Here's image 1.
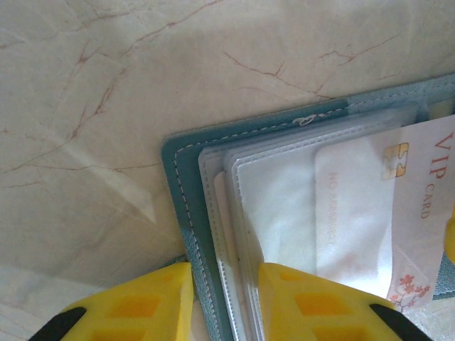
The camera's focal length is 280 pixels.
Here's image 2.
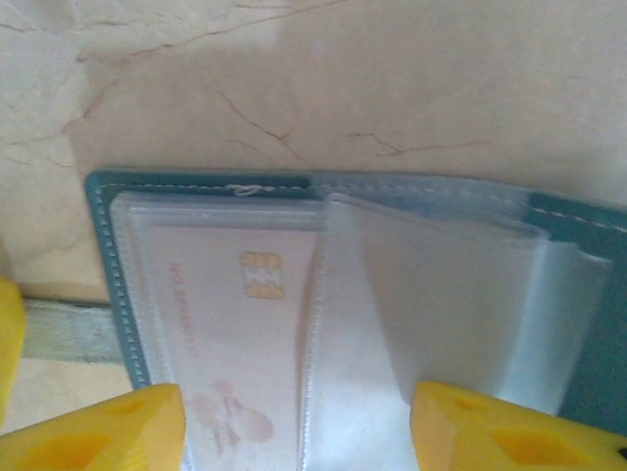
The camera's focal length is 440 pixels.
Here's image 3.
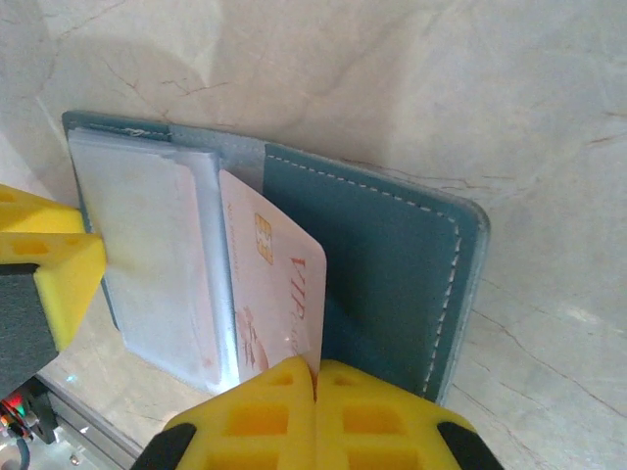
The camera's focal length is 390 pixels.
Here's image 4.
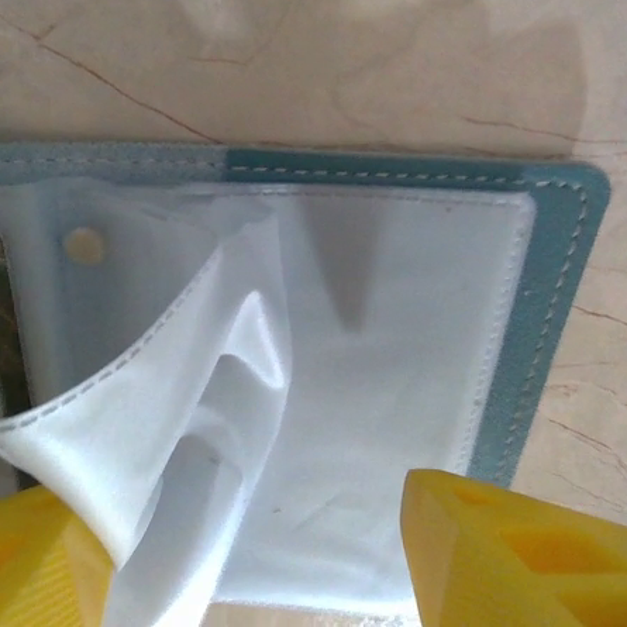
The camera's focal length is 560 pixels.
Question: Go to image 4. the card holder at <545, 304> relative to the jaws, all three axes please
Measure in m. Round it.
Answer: The end effector reaches the card holder at <545, 304> with its fingertips after moving 0.05 m right, 0.03 m up and 0.02 m forward.

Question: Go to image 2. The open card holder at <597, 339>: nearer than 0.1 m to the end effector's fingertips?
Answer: Yes

